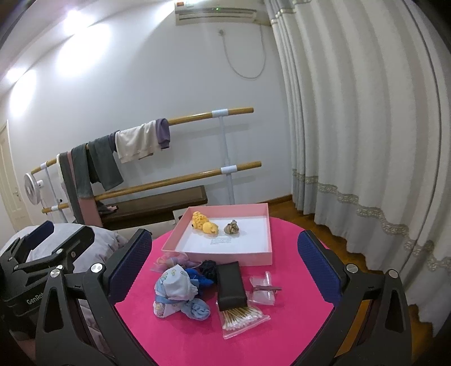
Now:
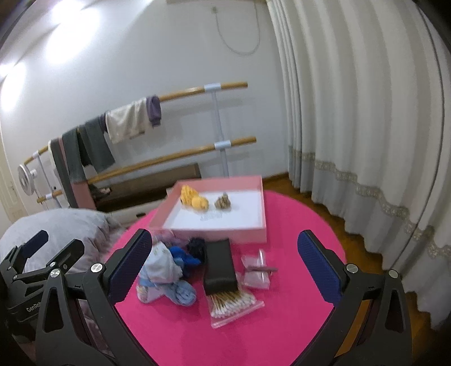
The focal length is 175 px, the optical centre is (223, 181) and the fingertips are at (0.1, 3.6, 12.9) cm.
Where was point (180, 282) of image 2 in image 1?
[195, 299]
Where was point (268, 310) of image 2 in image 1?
[274, 323]
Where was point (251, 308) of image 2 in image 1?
[259, 321]
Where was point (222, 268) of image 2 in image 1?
[233, 287]
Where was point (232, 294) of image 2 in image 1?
[242, 310]
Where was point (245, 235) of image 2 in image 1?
[253, 258]
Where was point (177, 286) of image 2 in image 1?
[193, 303]
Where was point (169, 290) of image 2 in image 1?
[185, 306]
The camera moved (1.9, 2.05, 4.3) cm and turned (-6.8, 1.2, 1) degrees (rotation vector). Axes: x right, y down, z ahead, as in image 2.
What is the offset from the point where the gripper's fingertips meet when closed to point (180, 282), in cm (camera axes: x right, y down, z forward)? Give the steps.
Same point in image 1: (195, 299)
Lens distortion: too large to triangulate
Estimated depth ≈ 26.5 cm
Right of the camera ≈ -7.6 cm
Down from the camera ≈ 17.9 cm
From the fingertips = (right, down, depth) - fingertips = (-7.6, 17.9, 26.5) - (0.1, 3.6, 12.9) = (-7.7, 14.3, 13.6) cm
Would the fingertips close on that exact spot? no
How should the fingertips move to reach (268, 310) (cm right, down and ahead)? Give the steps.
Same point in image 1: (274, 323)
Lens distortion: too large to triangulate
Estimated depth ≈ 22.3 cm
Right of the camera ≈ 7.5 cm
Down from the camera ≈ 21.4 cm
From the fingertips = (right, down, depth) - fingertips = (7.5, 21.4, 22.3) - (0.1, 3.6, 12.9) = (7.4, 17.8, 9.4) cm
Would the fingertips close on that exact spot? no
